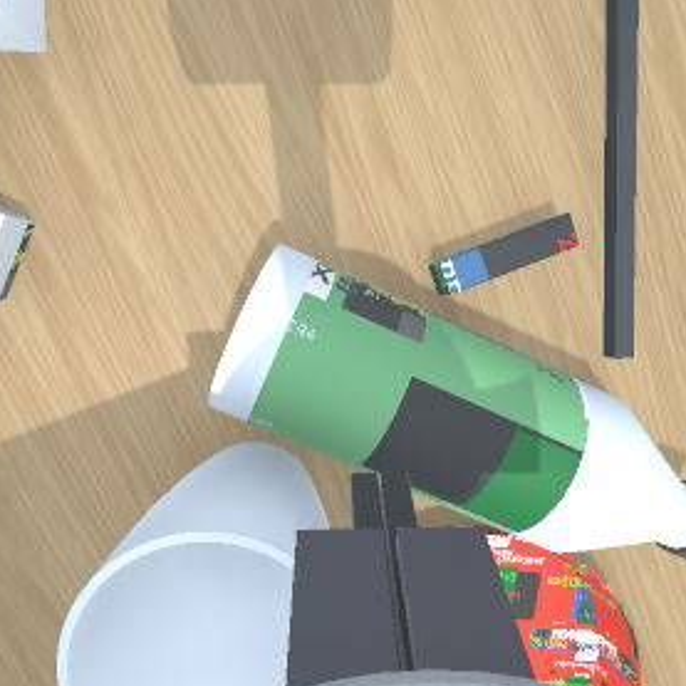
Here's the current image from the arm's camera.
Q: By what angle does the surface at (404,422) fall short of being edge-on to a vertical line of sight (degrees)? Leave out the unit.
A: 83
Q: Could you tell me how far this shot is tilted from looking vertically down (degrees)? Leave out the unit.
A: 7
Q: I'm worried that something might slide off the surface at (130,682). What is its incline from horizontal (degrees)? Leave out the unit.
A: 88
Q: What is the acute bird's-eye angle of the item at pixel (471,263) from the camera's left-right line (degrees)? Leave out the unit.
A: 21
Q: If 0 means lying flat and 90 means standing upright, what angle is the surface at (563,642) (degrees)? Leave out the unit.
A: 0
